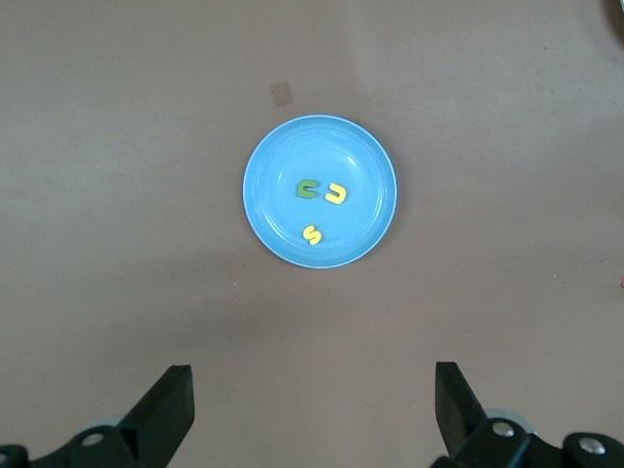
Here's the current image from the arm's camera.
Q1. The blue plate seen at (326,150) closer than 30 centimetres to the fingertips?
A1. No.

